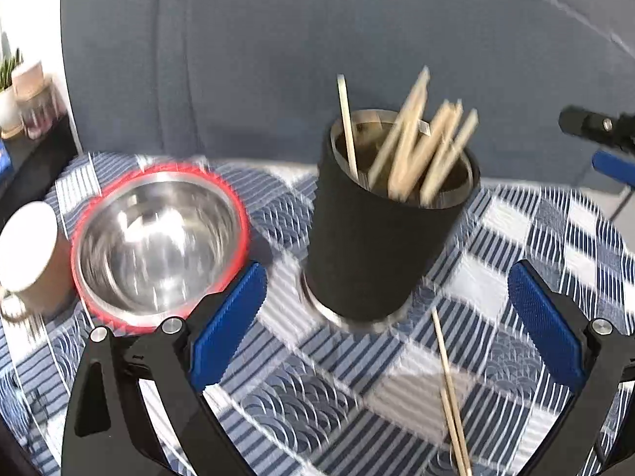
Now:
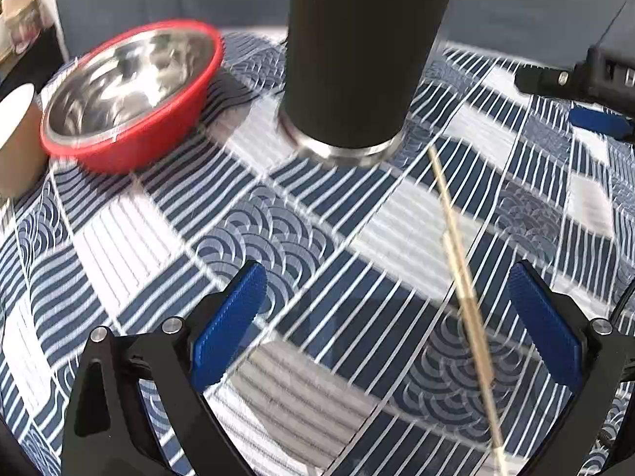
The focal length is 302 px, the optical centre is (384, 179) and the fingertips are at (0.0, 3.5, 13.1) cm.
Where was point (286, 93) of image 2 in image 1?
[307, 262]
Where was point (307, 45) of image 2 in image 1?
[330, 246]
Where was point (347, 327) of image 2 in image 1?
[366, 462]
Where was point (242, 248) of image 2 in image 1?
[281, 405]
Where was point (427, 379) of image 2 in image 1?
out of view
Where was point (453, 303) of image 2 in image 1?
[447, 440]
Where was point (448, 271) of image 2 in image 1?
[443, 418]
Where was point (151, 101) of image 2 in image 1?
[178, 246]
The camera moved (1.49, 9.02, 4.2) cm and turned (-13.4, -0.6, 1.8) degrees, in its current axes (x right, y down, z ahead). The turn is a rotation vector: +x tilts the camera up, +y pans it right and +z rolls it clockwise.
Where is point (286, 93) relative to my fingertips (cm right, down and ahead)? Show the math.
Match in image 1: (307, 262)
Lens distortion: too large to triangulate
Depth ≈ 21.5 cm
Right of the camera ≈ -7.5 cm
Down from the camera ≈ -6.6 cm
Offset = (right, down, depth) - fingertips = (-7.5, -6.6, 21.5) - (0.0, 3.5, 13.1) = (-7.5, -10.1, 8.4) cm
Would the fingertips close on that exact spot? no
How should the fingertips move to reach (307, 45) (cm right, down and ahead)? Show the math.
Match in image 1: (330, 246)
Lens distortion: too large to triangulate
Depth ≈ 16.9 cm
Right of the camera ≈ -4.8 cm
Down from the camera ≈ -8.2 cm
Offset = (right, down, depth) - fingertips = (-4.8, -8.2, 16.9) - (0.0, 3.5, 13.1) = (-4.8, -11.7, 3.8) cm
Would the fingertips close on that exact spot? no
